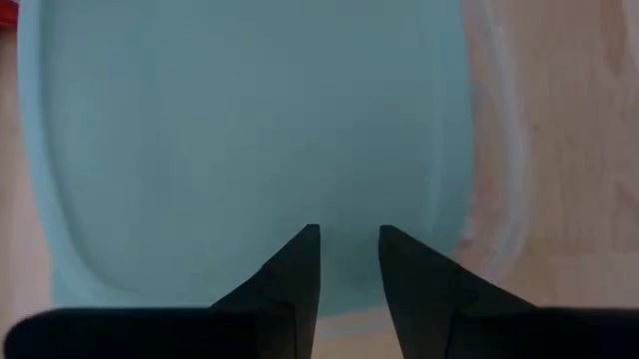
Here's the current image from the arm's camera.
Pixel column 411, row 343 has a depth from the camera of 78 mm.
The distance between the lens and pixel column 220, row 250 is 154 mm.
A string stretched from pixel column 220, row 250 to pixel column 202, row 156 would measure 47 mm.
The segment joining pixel column 573, row 180 and pixel column 411, row 343 has a length of 118 mm.
The z-distance from the camera to pixel column 573, row 180 is 143 mm.
From where the picture was taken, pixel column 202, row 156 is about 159 mm away.
